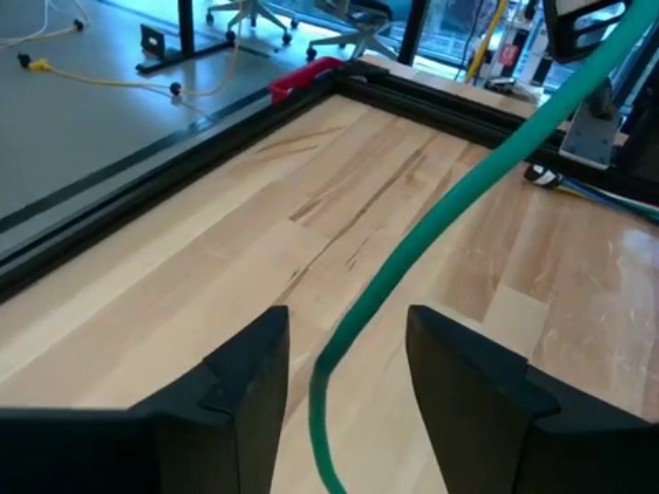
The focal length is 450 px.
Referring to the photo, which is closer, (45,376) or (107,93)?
(45,376)

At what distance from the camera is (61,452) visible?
3.3cm

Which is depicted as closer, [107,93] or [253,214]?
[253,214]

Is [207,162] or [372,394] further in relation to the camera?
[207,162]

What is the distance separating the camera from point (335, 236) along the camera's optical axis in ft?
1.239

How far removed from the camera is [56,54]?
100.28 inches

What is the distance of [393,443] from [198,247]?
20.0 centimetres

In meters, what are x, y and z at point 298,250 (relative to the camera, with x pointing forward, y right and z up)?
(0.359, -0.026, -0.003)

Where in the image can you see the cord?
[429,235]

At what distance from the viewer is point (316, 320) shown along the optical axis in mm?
308

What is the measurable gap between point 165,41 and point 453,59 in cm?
193.6

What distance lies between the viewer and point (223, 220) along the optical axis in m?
0.372

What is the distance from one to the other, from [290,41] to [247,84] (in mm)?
824

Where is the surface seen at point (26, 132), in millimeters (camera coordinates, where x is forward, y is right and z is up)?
(1895, -1368, 519)

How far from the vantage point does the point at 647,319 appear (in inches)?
14.25

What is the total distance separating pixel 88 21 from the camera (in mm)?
3019

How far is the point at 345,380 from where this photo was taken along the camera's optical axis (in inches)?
10.89

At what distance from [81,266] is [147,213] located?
7.4 centimetres
